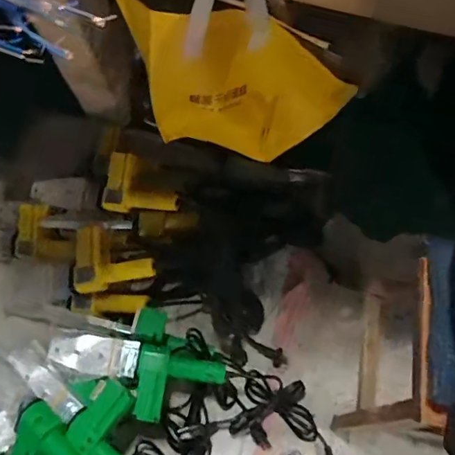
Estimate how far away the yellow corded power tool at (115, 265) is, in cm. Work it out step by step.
Opposite edges: (72, 270), (156, 270)
Physical size across the view ≈ 15.4 cm
Size in the image = 156 - 72 = 84 px
Focal length ≈ 470 px
Depth = focal length × physical size / size in the image = 470 × 15.4 / 84 = 86.2 cm
